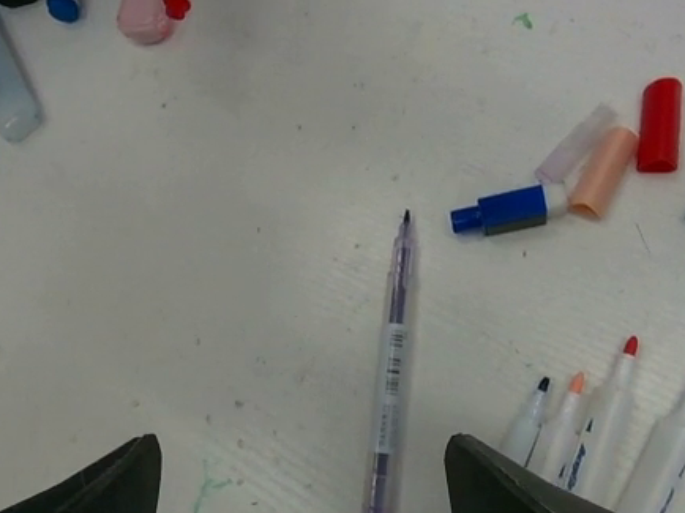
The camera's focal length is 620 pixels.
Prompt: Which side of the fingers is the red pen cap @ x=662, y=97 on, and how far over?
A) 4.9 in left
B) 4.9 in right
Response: B

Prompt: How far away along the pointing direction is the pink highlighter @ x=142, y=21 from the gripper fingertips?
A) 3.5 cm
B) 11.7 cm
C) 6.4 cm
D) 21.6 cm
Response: D

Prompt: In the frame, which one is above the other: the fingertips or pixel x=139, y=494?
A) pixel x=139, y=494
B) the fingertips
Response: B

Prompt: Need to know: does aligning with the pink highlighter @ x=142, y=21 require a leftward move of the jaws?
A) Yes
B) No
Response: A

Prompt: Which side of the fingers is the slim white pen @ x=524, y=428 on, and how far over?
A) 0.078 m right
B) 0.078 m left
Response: A

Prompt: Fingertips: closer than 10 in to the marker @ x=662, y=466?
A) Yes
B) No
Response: A

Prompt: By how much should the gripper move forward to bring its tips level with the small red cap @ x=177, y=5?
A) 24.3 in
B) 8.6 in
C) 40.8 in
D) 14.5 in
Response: B

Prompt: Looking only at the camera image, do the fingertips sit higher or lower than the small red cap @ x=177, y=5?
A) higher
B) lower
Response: B

